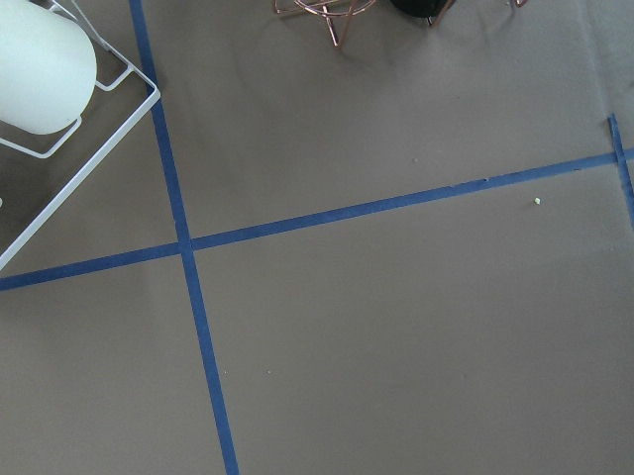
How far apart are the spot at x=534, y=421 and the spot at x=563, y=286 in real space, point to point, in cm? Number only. 12.2
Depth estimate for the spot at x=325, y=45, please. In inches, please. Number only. 16.0
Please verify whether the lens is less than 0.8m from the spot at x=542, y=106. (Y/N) Y
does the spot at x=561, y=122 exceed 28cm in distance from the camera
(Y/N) Y
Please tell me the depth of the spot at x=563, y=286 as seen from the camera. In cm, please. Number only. 41.4
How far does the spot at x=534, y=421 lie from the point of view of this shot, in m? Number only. 0.403
